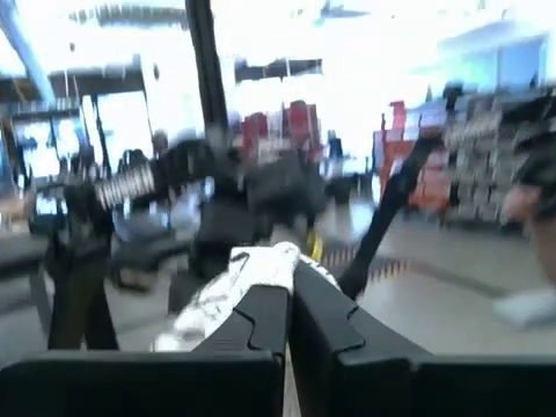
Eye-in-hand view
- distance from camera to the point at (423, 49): 371 cm
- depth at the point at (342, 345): 6 cm
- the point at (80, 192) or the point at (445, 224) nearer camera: The point at (80, 192)
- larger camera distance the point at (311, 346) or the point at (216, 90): The point at (216, 90)
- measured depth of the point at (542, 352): 178 cm
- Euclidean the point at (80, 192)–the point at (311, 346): 47 cm
